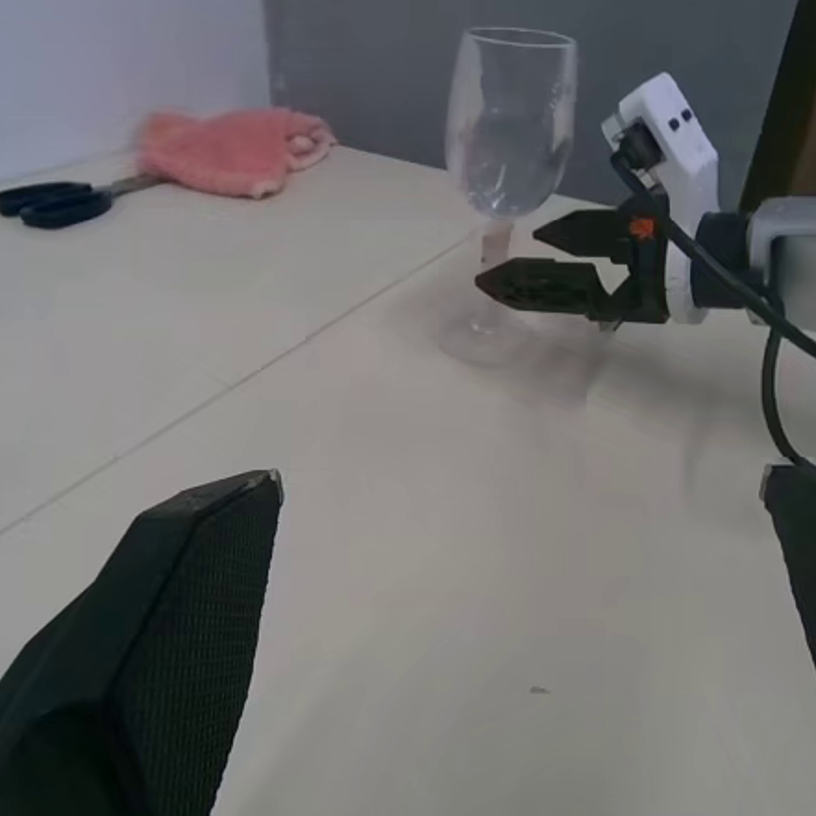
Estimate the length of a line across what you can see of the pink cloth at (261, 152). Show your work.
Real span: about 19.4 cm
Endpoints: (139, 158), (330, 149)
Apparent span = sqrt((330 - 139)^2 + (158 - 149)^2) = 191 px
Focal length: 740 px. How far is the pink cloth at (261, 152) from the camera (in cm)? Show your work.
Depth = focal length * real span / apparent span = 740 * 19.4 / 191 = 75.2 cm
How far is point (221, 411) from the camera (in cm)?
38.3
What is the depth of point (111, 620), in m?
0.064
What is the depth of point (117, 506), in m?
0.319
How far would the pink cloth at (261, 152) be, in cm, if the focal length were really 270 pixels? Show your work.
Depth = focal length * real span / apparent span = 270 * 19.4 / 191 = 27.4 cm
